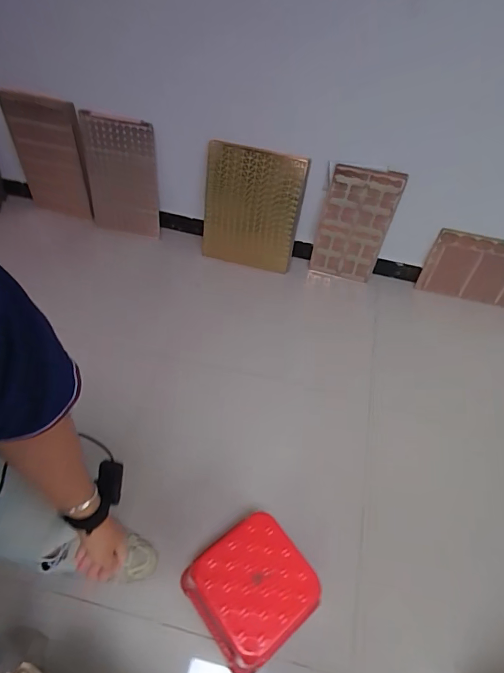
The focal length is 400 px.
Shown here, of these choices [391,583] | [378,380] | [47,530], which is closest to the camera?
[47,530]

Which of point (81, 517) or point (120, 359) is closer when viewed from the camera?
point (81, 517)

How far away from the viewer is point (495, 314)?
1.785m

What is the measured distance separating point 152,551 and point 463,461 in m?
1.376

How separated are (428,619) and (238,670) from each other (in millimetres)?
899

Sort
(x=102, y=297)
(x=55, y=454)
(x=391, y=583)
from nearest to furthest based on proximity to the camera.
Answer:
(x=55, y=454) < (x=391, y=583) < (x=102, y=297)

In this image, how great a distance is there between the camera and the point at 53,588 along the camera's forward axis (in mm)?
1070

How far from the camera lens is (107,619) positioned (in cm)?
103.7

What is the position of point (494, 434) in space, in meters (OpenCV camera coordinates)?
(1.092, 0.440, 1.821)

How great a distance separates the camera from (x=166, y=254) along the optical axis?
186.8cm

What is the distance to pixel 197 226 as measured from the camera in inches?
73.35

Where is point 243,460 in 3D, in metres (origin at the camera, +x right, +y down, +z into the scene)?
(-0.037, 0.526, 1.714)

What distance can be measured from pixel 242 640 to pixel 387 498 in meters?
1.021

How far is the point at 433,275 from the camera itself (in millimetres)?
1760

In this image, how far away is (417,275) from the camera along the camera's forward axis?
5.852ft

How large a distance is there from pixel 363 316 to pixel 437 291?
1.124 ft

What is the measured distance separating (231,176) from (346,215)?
0.492 meters

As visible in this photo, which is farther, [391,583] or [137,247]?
[137,247]

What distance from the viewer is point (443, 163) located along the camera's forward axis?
5.141 feet

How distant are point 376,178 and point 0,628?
5.789ft

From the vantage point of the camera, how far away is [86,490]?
527mm

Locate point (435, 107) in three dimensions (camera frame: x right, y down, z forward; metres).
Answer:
(0.685, -0.852, 1.504)

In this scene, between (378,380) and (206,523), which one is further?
(378,380)
